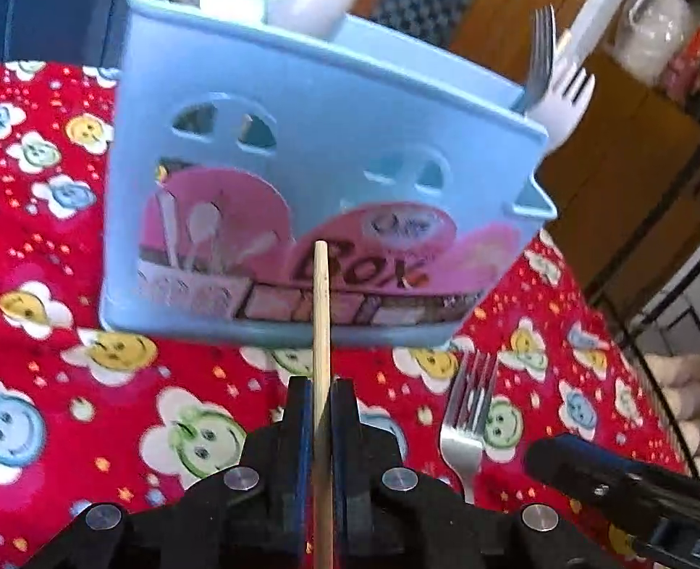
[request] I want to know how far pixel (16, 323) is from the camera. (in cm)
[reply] ~15 centimetres
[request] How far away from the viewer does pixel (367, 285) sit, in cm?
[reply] ~18 centimetres
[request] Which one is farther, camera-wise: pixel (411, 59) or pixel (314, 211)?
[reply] Pixel (411, 59)
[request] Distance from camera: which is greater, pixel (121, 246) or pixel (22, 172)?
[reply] Pixel (22, 172)
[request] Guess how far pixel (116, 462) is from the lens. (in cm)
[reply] ~13 centimetres
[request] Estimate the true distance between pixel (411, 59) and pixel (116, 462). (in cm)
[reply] ~20 centimetres
